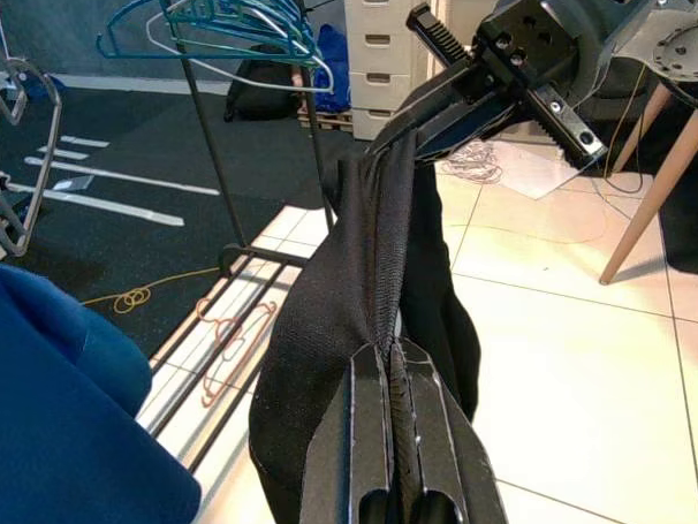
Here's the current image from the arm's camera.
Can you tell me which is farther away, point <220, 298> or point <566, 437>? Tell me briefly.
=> Point <220, 298> is deeper.
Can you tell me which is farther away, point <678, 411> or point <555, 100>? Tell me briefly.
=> Point <678, 411> is deeper.
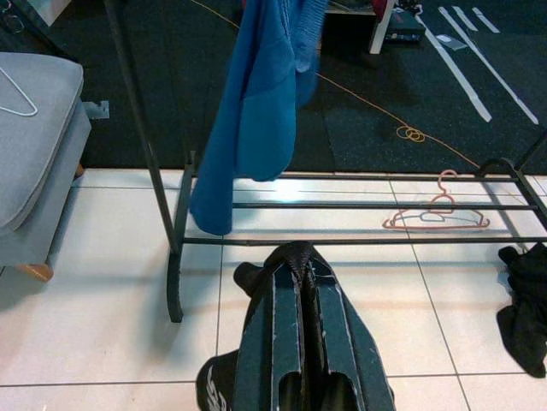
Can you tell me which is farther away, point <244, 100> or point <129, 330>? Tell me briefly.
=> Point <129, 330> is deeper.
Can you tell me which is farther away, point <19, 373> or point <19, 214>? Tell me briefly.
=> Point <19, 373> is deeper.
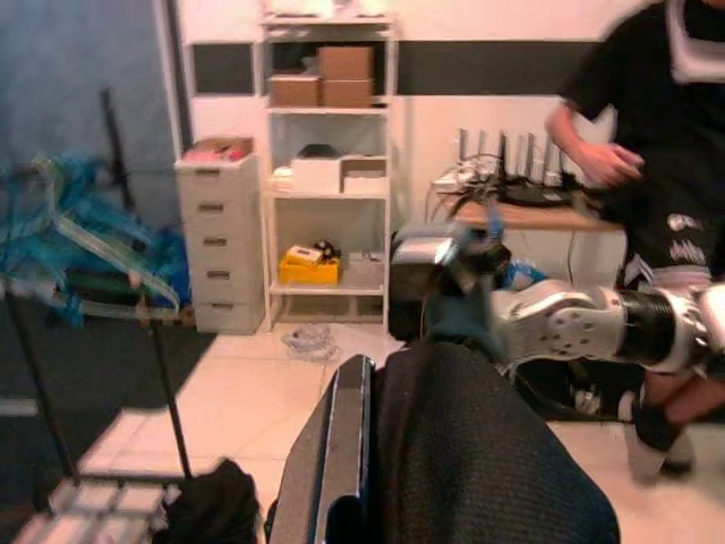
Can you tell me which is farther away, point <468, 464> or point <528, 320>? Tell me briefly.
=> Point <528, 320> is deeper.
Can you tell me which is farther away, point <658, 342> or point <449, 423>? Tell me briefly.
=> Point <658, 342> is deeper.
